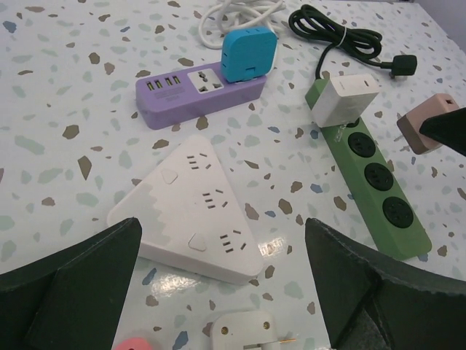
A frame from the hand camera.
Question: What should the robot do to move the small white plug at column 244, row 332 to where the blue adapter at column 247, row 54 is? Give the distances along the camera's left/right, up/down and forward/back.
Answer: 0.6 cm to the right, 26.2 cm up, 8.6 cm forward

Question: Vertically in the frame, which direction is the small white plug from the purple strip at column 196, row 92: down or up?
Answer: Down

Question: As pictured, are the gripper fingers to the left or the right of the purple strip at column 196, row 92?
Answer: Right

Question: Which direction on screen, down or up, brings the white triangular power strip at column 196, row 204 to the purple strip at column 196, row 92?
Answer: Up

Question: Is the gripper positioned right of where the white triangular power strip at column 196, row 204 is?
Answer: Yes

